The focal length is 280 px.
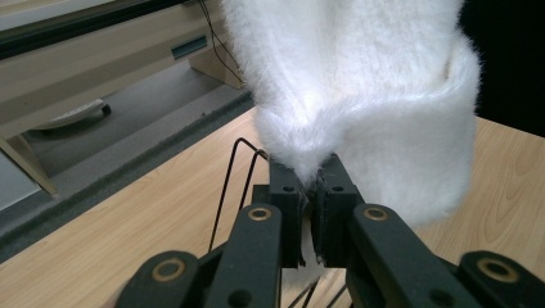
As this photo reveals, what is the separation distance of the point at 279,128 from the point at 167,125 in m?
1.606

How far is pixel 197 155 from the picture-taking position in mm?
513

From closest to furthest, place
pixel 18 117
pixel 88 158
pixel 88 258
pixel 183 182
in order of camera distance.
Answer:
1. pixel 88 258
2. pixel 183 182
3. pixel 18 117
4. pixel 88 158

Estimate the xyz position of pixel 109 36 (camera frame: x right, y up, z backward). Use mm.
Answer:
(-682, 494, -1159)

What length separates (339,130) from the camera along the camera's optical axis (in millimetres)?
103

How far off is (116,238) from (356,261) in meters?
0.421

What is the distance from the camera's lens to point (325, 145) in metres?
0.100

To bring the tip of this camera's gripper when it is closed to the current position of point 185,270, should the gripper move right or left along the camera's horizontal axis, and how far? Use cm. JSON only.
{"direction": "left", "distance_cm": 2.7}

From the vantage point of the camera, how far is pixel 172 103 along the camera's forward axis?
174.3 centimetres

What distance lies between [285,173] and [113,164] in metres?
1.516

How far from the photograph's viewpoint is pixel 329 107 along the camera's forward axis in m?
0.104

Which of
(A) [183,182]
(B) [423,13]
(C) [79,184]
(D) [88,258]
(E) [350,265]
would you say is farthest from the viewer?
(C) [79,184]

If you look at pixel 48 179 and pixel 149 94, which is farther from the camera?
pixel 149 94

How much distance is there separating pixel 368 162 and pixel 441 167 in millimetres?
39

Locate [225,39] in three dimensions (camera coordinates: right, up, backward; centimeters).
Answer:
(-26.9, 65.7, -158.6)

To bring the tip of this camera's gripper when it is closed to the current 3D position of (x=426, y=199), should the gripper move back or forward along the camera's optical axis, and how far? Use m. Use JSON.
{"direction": "forward", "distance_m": 0.023}

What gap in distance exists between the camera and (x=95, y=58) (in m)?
1.157

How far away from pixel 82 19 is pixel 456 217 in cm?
102.6

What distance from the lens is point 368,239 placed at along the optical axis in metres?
0.060

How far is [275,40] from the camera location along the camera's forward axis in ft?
0.311

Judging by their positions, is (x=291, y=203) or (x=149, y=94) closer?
(x=291, y=203)

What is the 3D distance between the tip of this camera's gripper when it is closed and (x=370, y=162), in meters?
0.033

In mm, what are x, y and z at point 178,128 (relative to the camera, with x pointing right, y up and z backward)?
(-526, 141, -1548)

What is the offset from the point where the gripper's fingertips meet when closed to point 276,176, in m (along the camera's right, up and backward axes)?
(-0.008, 0.000, 0.024)

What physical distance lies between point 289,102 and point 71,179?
1.576 m

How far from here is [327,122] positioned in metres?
0.100

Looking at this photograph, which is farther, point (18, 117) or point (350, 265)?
point (18, 117)
